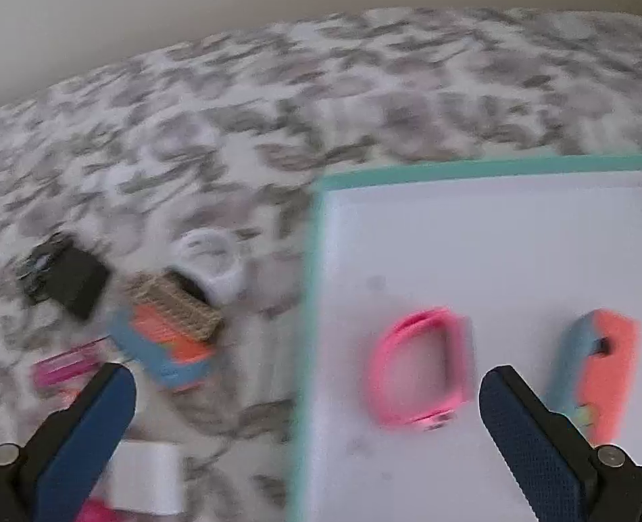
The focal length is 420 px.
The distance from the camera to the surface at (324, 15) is 45.4 cm.
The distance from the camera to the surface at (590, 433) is 15.5 cm.
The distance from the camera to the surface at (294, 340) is 24.2 cm.
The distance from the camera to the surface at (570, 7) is 37.9 cm.
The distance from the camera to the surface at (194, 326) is 24.4 cm.
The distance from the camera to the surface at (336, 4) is 44.2 cm.
